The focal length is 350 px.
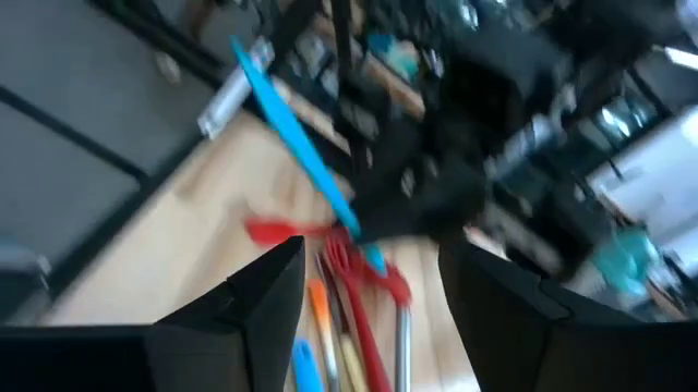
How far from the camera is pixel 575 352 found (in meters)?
0.05

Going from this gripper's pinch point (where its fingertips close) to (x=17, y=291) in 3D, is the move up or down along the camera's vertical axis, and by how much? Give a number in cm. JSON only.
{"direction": "down", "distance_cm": 2.9}

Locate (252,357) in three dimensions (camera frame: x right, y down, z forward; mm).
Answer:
(-17, 30, 64)

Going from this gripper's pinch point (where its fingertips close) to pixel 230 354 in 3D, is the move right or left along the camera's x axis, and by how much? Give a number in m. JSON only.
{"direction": "left", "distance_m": 0.029}

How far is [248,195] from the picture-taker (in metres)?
0.42

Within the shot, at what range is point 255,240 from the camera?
377mm

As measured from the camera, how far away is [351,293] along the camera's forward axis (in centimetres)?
40.1

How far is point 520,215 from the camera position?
7.62 inches

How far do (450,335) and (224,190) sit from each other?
363 millimetres

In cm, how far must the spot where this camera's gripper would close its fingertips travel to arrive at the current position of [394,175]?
10.2

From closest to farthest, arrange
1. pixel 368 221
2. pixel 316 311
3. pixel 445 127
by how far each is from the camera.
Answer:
pixel 368 221 < pixel 445 127 < pixel 316 311

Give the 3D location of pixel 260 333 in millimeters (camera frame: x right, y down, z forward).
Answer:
(-16, 27, 68)

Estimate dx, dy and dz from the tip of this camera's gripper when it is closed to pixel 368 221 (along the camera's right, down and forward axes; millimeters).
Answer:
(1, -4, 78)

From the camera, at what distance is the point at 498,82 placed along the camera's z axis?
181mm

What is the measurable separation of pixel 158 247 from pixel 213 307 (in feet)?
0.89

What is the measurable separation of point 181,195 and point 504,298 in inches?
13.56

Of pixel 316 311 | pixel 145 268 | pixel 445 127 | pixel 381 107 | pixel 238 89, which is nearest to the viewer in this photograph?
pixel 445 127

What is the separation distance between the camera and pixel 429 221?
0.652ft

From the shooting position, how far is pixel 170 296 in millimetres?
277

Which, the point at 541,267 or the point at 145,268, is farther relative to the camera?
the point at 145,268

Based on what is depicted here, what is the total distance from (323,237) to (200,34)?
38.5 centimetres

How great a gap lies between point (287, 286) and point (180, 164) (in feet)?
1.12

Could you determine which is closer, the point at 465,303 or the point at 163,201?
the point at 465,303

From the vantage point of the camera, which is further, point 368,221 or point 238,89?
point 238,89

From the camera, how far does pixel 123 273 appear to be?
10.45 inches

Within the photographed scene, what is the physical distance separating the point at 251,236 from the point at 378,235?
22.5cm

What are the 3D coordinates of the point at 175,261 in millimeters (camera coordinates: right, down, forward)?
(-145, 58, 301)
